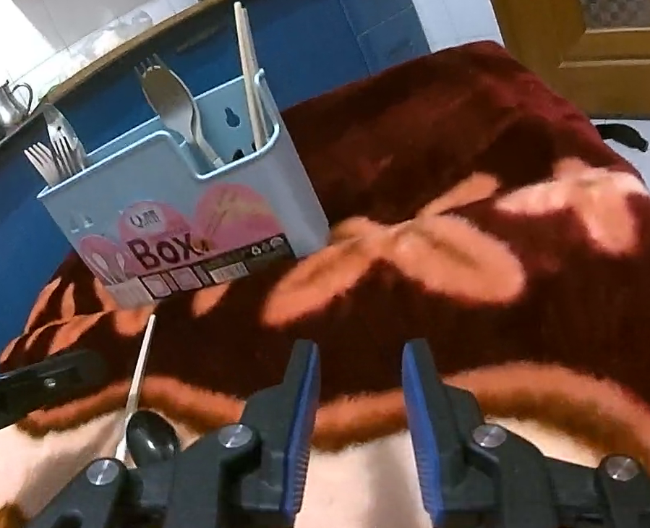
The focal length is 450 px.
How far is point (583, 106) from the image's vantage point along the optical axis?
123.4cm

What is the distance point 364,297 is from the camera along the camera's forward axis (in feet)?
0.72

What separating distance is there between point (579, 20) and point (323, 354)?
4.603 ft

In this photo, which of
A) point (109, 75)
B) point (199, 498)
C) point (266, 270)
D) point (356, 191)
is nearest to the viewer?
point (199, 498)

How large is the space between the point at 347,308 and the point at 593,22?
138.1cm

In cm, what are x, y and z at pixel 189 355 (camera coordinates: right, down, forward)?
(-7.9, 5.3, 24.4)

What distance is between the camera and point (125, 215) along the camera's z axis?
0.27 meters

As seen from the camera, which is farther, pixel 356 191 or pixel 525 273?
pixel 356 191

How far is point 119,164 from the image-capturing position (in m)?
0.25

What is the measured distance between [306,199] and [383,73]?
0.28 metres

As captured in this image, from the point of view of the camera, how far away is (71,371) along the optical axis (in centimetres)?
19.1

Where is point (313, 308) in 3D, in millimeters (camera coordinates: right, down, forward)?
(-6, 23, 229)

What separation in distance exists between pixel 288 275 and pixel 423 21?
1.50 m

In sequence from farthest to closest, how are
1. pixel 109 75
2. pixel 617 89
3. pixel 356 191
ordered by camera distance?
1. pixel 617 89
2. pixel 109 75
3. pixel 356 191

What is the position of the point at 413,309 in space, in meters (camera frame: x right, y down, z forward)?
(0.040, 0.021, 0.197)

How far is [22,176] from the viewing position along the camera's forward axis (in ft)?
2.15

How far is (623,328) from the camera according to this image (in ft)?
0.45

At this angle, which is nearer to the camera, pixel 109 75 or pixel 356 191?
pixel 356 191

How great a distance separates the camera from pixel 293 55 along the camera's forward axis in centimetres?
105.2

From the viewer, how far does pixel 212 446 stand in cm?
7.8

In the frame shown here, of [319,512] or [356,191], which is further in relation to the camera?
[356,191]

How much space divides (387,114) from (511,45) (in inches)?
47.04

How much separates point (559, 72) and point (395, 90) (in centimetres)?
114.3
